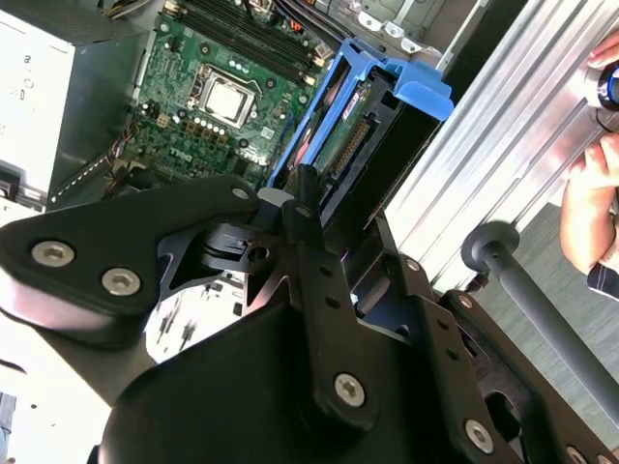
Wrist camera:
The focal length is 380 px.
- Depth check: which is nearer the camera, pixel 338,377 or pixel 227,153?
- Looks like pixel 338,377.
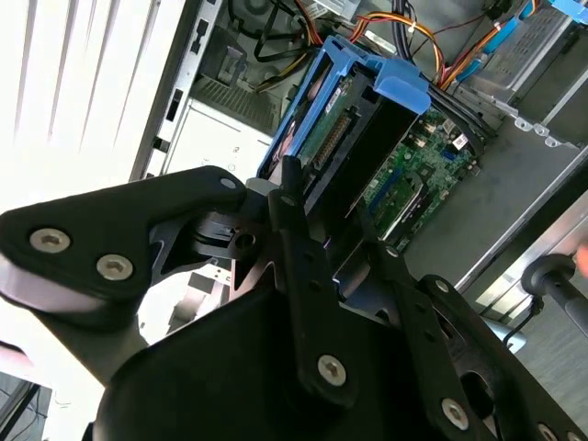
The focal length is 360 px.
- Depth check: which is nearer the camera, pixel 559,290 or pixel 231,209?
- Looks like pixel 231,209.
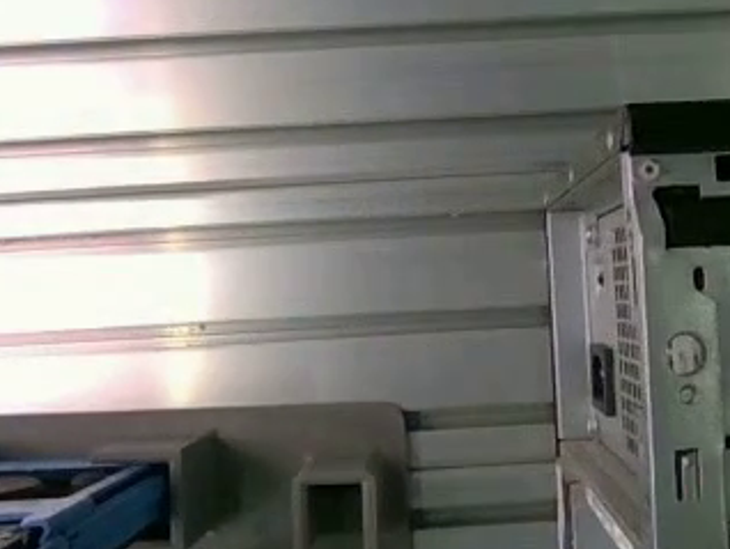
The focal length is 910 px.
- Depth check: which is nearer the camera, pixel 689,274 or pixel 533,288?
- Looks like pixel 689,274.
